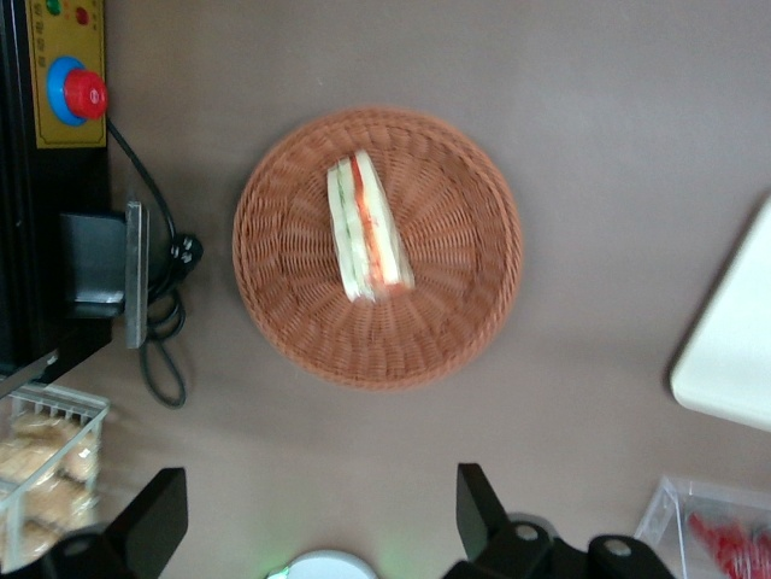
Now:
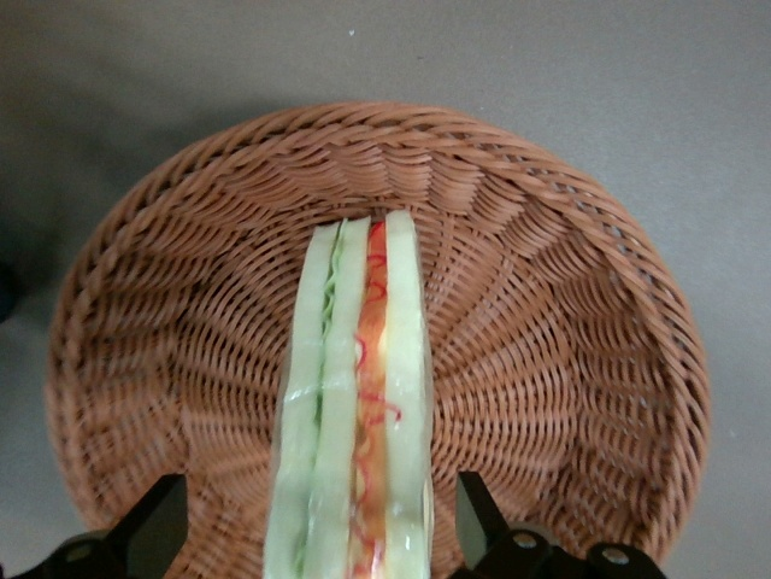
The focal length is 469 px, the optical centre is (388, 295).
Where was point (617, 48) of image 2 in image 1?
[436, 55]
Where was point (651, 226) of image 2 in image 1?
[478, 128]
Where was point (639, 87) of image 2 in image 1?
[451, 69]
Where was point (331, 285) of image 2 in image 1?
[341, 187]
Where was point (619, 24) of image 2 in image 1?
[433, 45]
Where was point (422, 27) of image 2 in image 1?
[350, 72]
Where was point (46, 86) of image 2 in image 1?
[199, 145]
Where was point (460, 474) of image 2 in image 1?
on the gripper
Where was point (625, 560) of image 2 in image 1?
on the gripper
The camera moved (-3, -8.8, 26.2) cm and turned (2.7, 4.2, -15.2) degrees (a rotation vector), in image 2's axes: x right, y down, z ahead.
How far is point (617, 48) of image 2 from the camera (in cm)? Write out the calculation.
Same point in image 1: (436, 55)
Lens distortion: small
Without the rotation = (436, 55) rotated by (-2.7, -4.2, 15.2) degrees = (458, 100)
Shift in x = 458 − 617 = -159 px
Pixels from centre = 458 − 388 = 70 px
Depth = (focal length × move right − pixels from centre × move ahead) ÷ shift = (469 × (-3) − 70 × 26.2) ÷ (-159) = (-1407 − 1834) ÷ (-159) = -3241 ÷ (-159) = 20.4 cm
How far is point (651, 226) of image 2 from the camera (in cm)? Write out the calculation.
Same point in image 1: (478, 128)
Lens distortion: small
Without the rotation = (478, 128) rotated by (-2.7, -4.2, 15.2) degrees = (479, 178)
Shift in x = 479 − 651 = -172 px
Pixels from centre = 479 − 388 = 91 px
Depth = (focal length × move right − pixels from centre × move ahead) ÷ shift = (469 × (-3) − 91 × 26.2) ÷ (-172) = (-1407 − 2384.2) ÷ (-172) = -3791.2 ÷ (-172) = 22.0 cm
